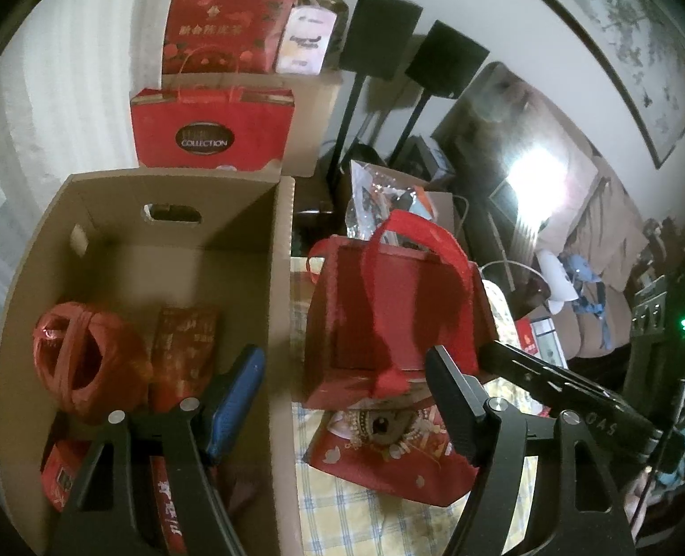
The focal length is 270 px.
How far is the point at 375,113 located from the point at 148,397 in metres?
1.035

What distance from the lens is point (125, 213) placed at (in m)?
0.210

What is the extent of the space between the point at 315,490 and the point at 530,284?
0.550 meters

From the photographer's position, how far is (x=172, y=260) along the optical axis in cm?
26.0

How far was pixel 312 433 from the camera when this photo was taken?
220mm

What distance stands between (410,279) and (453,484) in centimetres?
20.9

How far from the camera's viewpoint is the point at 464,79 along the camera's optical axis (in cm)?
59.9

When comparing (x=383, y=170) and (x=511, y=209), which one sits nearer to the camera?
(x=511, y=209)

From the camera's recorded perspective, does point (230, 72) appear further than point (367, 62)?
No

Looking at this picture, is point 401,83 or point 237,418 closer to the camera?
point 237,418

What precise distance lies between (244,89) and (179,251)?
34.9cm

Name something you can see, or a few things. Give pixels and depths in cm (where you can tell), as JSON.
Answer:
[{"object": "counter", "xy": [347, 525]}, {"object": "gift box", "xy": [391, 325], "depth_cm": 14.9}, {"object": "red ball", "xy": [85, 361]}, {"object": "flat red pack", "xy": [391, 458], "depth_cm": 20.6}, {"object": "carton", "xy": [282, 303], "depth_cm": 15.7}]

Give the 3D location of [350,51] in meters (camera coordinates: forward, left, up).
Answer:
(0.464, -0.018, 0.512)

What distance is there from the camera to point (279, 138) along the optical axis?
1.504 ft

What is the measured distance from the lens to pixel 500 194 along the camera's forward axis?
0.561m

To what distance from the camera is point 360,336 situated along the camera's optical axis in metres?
0.151

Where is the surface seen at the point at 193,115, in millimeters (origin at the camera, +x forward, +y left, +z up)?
(369, 264, 286)

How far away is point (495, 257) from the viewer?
59.7 cm
